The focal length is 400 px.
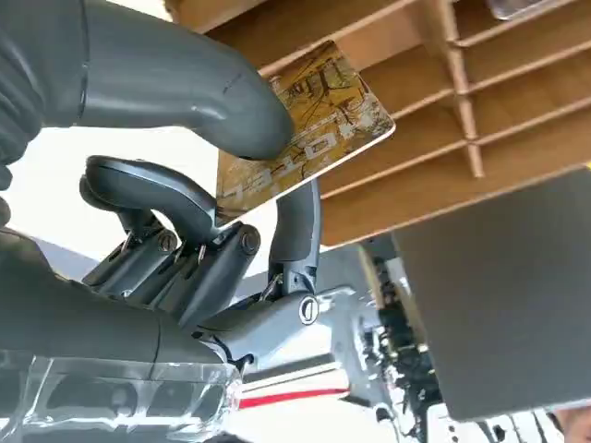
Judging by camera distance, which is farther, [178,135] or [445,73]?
[178,135]

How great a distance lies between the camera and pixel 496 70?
0.184 m

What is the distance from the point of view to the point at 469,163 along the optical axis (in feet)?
0.707

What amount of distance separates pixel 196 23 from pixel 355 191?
12.9 centimetres

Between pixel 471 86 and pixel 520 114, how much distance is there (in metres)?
0.034

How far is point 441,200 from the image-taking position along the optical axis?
22.6 centimetres

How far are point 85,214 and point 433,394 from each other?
191.8 centimetres

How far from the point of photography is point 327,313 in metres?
3.648

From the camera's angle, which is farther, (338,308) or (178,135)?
(338,308)

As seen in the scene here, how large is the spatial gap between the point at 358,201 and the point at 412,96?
0.071 meters

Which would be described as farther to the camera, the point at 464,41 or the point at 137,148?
the point at 137,148

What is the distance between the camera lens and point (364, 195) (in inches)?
9.53

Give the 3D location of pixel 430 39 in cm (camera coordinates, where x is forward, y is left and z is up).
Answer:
(19.4, -6.5, 8.8)

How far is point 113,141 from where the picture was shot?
0.317m

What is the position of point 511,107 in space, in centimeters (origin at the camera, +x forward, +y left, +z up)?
(20.1, -10.7, 5.7)

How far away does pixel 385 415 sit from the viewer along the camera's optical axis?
1.924m

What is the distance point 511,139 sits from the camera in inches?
8.81
